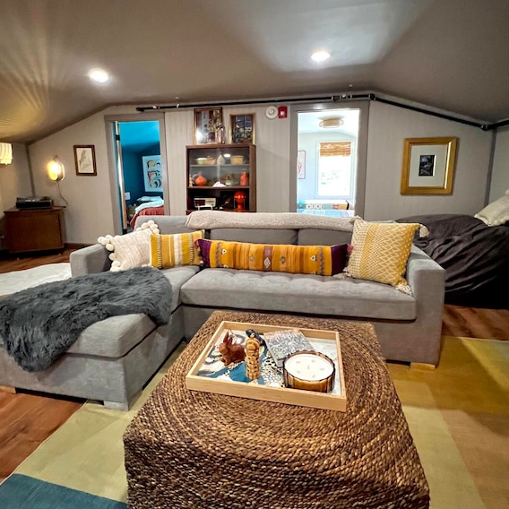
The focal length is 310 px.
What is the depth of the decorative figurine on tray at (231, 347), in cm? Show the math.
Endpoints: (227, 330), (227, 365)
True size ≈ 14.7 cm
Size in pixels = 365 − 330 = 35 px
Distance from the camera = focal length × true size / size in pixels = 310 × 14.7 / 35 = 130.2 cm
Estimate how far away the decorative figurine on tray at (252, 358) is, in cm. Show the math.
Endpoints: (252, 336), (252, 381)
True size ≈ 17.8 cm
Size in pixels = 381 − 336 = 45 px
Distance from the camera = focal length × true size / size in pixels = 310 × 17.8 / 45 = 122.6 cm
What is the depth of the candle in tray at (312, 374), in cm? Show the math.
Endpoints: (283, 372), (335, 372)
True size ≈ 19.5 cm
Size in pixels = 335 − 283 = 52 px
Distance from the camera = focal length × true size / size in pixels = 310 × 19.5 / 52 = 116.2 cm
